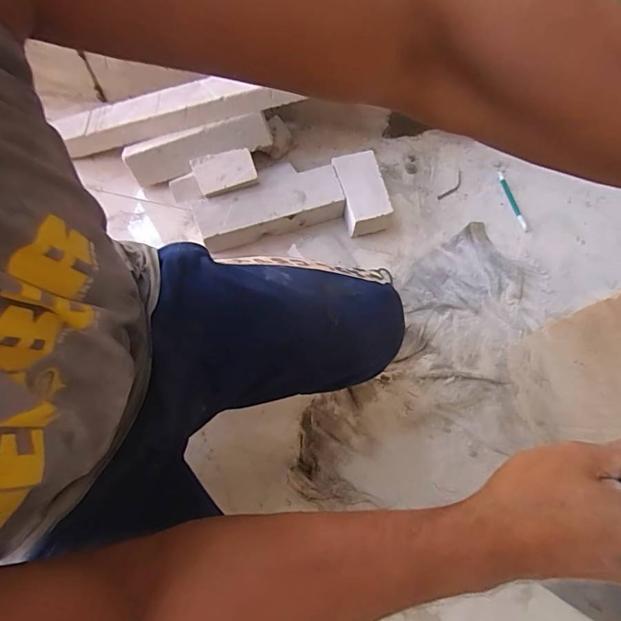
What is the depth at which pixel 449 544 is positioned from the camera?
255mm

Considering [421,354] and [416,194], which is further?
[416,194]

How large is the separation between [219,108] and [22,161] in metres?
0.727

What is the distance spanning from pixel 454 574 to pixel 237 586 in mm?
134

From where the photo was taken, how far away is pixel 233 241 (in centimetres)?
88.3

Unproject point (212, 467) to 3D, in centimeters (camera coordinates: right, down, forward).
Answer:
(-17.5, 28.0, 78.3)

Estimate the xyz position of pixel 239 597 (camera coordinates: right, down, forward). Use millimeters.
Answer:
(-45, 180, 275)

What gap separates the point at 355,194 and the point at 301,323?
1.298 ft

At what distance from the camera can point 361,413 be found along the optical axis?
0.807m

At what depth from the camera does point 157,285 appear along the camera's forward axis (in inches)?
21.49

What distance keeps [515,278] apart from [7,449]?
89.5 cm

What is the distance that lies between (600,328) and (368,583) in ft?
1.385

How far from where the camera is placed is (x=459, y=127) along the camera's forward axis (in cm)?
26.4

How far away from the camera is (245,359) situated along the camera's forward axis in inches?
23.17

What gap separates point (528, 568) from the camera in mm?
255

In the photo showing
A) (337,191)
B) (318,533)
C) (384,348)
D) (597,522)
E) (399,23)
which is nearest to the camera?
(399,23)

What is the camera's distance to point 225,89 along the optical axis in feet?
2.697

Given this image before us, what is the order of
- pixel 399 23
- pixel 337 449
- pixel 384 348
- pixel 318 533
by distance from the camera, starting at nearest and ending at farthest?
pixel 399 23, pixel 318 533, pixel 384 348, pixel 337 449

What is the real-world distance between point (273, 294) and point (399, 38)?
393 mm

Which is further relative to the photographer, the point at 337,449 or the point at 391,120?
the point at 391,120

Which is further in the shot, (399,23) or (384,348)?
(384,348)

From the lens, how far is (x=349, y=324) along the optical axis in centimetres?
59.0

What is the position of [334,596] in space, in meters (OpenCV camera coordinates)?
(0.015, 0.171, 0.263)
